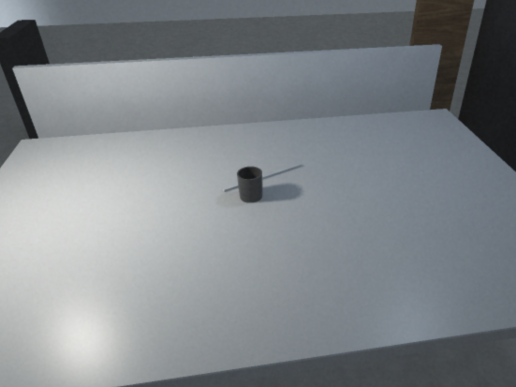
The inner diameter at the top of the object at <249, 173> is 5 centimeters.
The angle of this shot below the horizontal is 36 deg.
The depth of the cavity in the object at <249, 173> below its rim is 6 centimeters.
